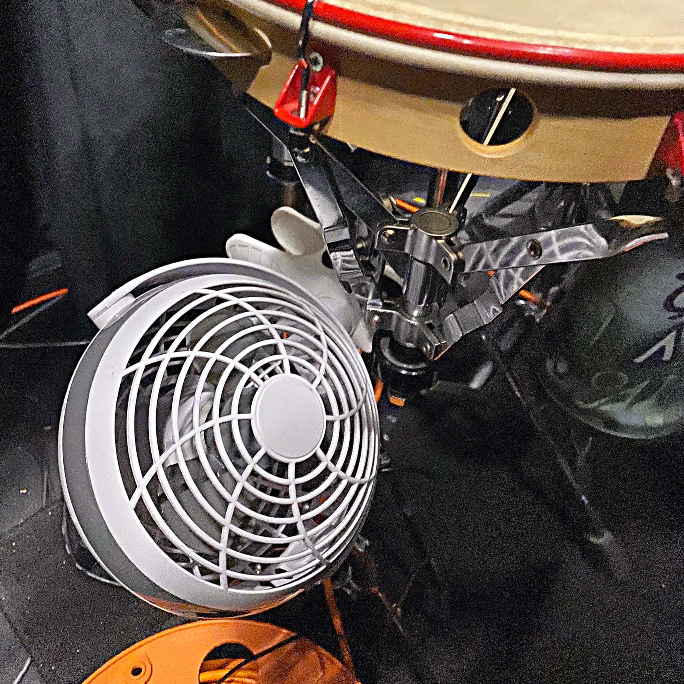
Q1. camera to the white plastic object at column 219, row 439 distance pls
No need to be exact.
A1. 519 mm

Q2. Find the distance between the drum lug at column 307, row 96 and the camera. No need to be exact.
A2. 459 mm

Q3. how far apart the chrome tripod leg at column 567, row 482 and the fan center cap at column 288, row 417
No need to be exact.
A3. 335 mm

Q4. Guess how far the point at column 219, row 217 is from the lens. No need to be exact.
A4. 841 mm

Q5. Which is farther from the spot the photo was taken from, the fan center cap at column 288, row 417 or the chrome tripod leg at column 567, row 482?
A5. the chrome tripod leg

